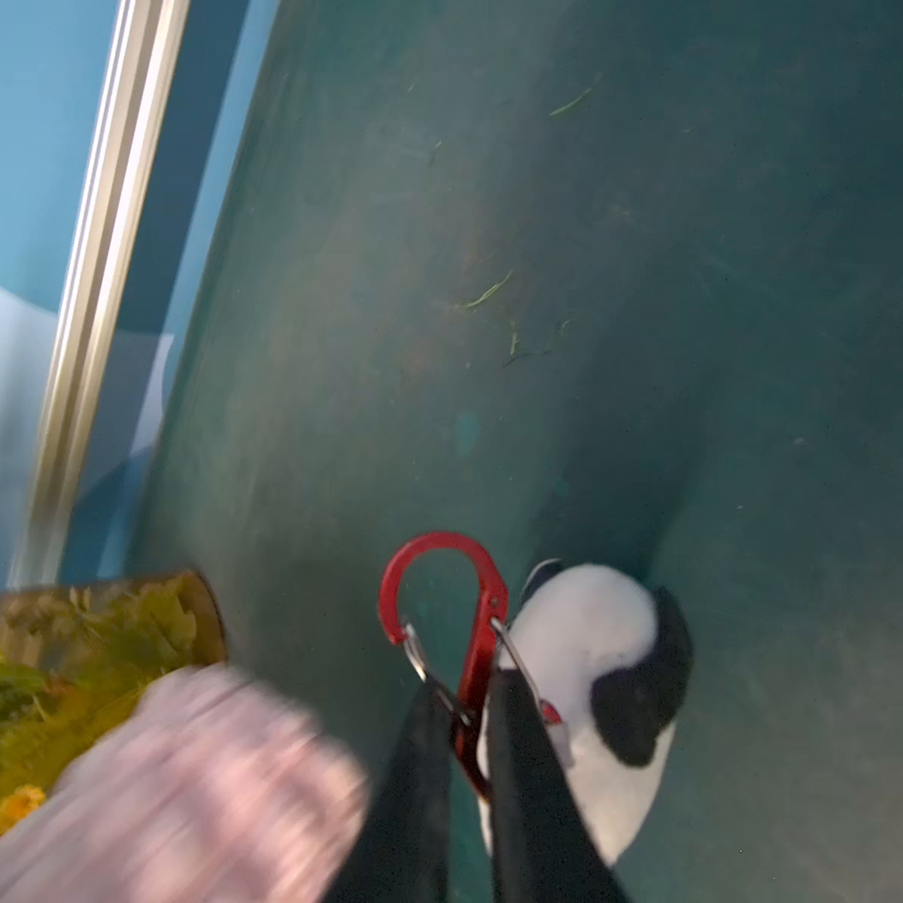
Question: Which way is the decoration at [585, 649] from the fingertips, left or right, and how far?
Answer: right: 4.0 centimetres

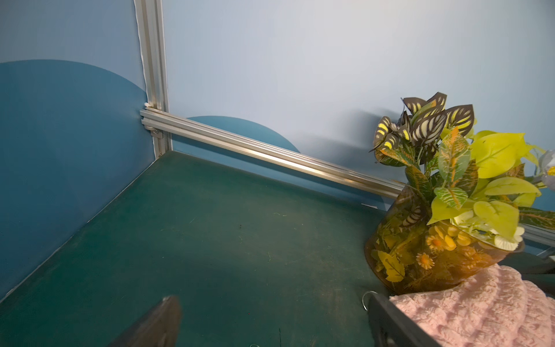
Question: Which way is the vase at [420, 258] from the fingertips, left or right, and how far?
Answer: right: 23.3 centimetres

